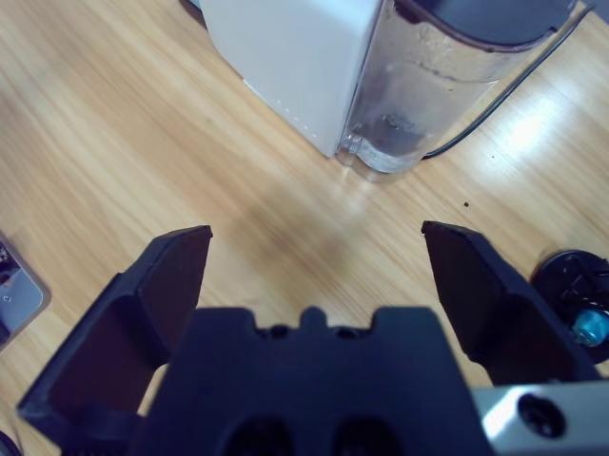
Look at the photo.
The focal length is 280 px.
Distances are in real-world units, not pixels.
The spot at (93, 183) and the spot at (75, 61) sit about 143 millimeters from each other.
Measured point to point, the spot at (339, 126) and the spot at (242, 68) are 131 millimeters apart.
The range from the camera to the spot at (339, 126) is 232 millimeters.
From the spot at (108, 142) to the spot at (151, 367) it is 278 millimeters.
The depth of the spot at (108, 142) minus the depth of the spot at (151, 367) comes out to 190 millimeters.
The camera is separated from the spot at (115, 187) by 267 millimeters.
